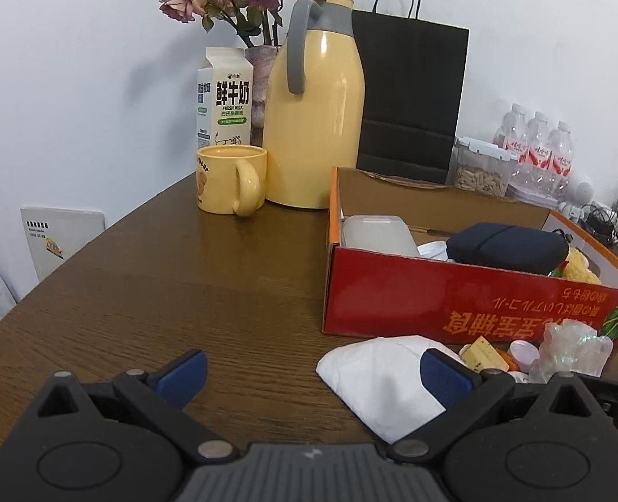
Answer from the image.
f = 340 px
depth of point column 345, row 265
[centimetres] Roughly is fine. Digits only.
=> 20
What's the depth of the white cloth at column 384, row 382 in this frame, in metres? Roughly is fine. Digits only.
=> 0.18
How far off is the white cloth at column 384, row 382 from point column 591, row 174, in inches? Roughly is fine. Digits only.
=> 32
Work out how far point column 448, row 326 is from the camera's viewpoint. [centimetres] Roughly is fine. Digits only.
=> 22
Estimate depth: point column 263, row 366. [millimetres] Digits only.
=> 201
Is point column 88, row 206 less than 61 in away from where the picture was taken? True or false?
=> true
